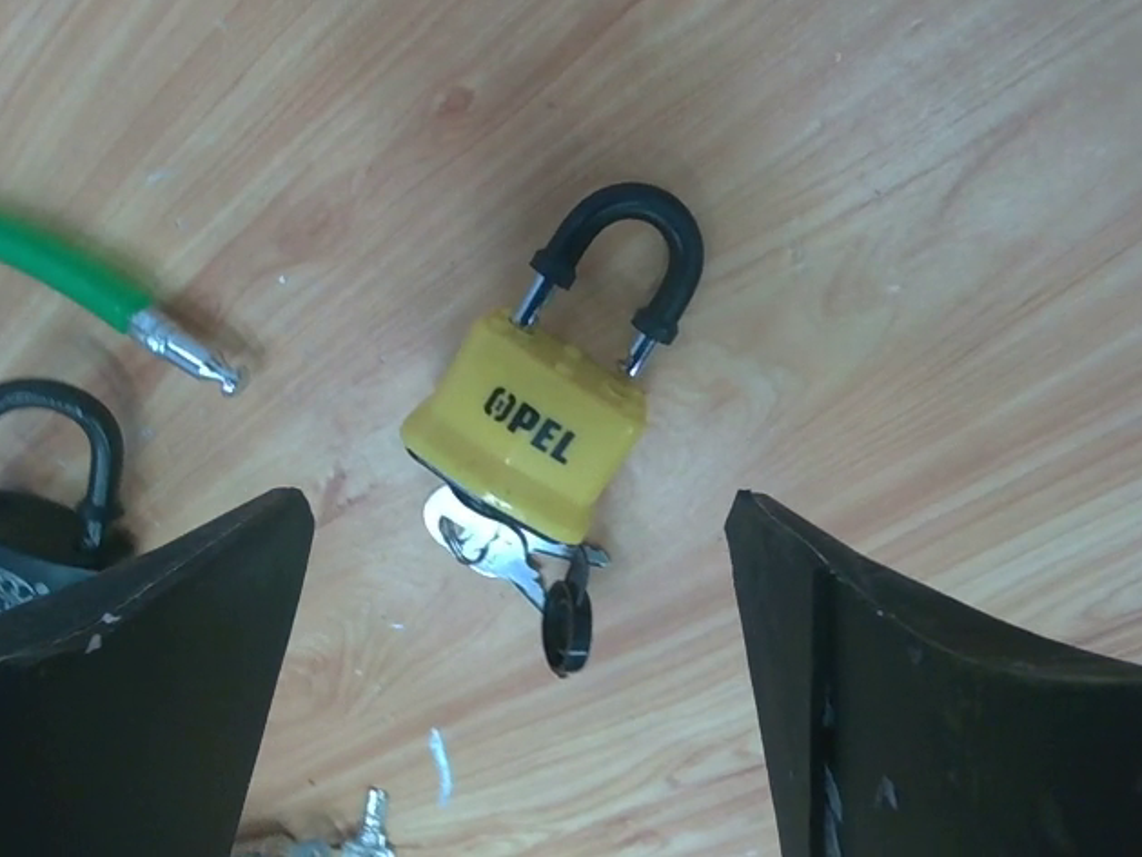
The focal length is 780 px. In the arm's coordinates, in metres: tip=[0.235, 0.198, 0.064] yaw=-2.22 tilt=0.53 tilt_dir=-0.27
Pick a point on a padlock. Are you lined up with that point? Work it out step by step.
Padlock: pixel (26, 543)
Spot straight below the gripper: (537, 460)
Offset right in the image ≈ -0.155 m
Offset up in the image ≈ -0.044 m
Image right, in the arm's axes = (cos(yaw), sin(yaw)) = (cos(-2.22), sin(-2.22)) = (-0.605, -0.797)
Image up, in the arm's axes = (-sin(yaw), cos(yaw)) = (0.797, -0.605)
Move = offset right × image right + offset up × image up = -0.155 × (-0.605, -0.797) + (-0.044) × (0.797, -0.605) = (0.059, 0.150) m
Target = tip + move = (0.235, 0.198) + (0.059, 0.150) = (0.294, 0.348) m
Distance to move = √(0.059² + 0.150²) = 0.161 m
Lined up (within 0.02 m)? 0.161 ≥ 0.02, so no
